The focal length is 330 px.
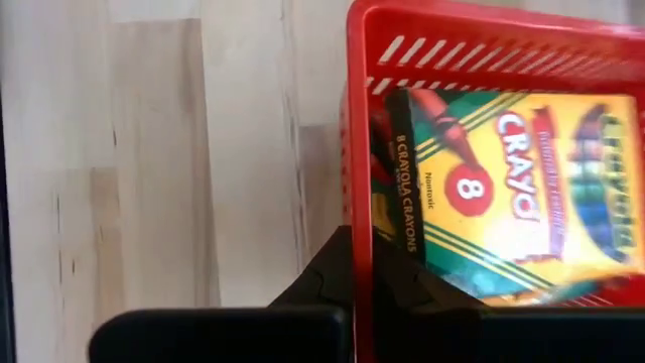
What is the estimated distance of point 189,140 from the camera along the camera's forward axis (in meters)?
0.156

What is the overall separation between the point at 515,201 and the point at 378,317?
0.069 meters

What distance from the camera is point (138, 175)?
6.08 inches

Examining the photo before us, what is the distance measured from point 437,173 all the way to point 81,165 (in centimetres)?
16.0

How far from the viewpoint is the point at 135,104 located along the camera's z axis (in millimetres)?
155

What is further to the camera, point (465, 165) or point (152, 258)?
point (152, 258)

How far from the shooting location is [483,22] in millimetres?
98

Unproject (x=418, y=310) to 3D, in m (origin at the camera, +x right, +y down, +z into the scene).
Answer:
(0.015, 0.022, 0.057)

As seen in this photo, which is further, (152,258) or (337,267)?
(152,258)

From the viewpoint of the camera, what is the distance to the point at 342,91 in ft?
0.528

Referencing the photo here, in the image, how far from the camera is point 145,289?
153mm

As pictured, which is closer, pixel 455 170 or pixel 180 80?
pixel 455 170

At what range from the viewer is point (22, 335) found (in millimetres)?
149

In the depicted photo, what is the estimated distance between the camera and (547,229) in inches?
4.48

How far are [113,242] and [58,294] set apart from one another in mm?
34

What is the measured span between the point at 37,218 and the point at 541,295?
0.701ft

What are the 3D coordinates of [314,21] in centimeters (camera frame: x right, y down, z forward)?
(-0.8, -8.0, 16.2)

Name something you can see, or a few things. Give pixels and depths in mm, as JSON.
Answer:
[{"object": "red basket", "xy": [359, 120], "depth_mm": 82}]
